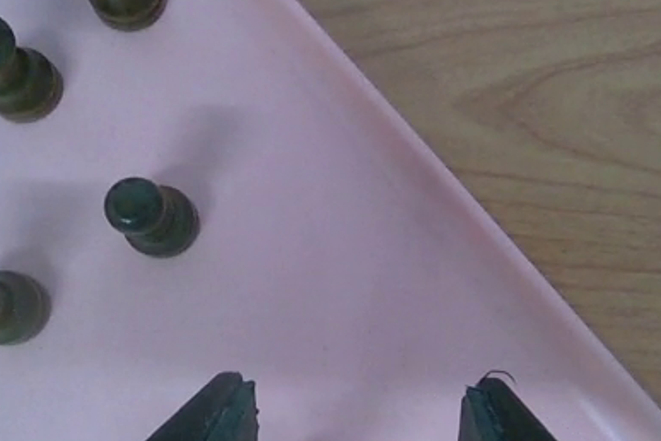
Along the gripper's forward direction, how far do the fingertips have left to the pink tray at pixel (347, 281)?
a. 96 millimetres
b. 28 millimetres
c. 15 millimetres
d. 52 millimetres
d. 52 millimetres

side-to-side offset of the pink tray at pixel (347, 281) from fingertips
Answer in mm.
left 4 millimetres

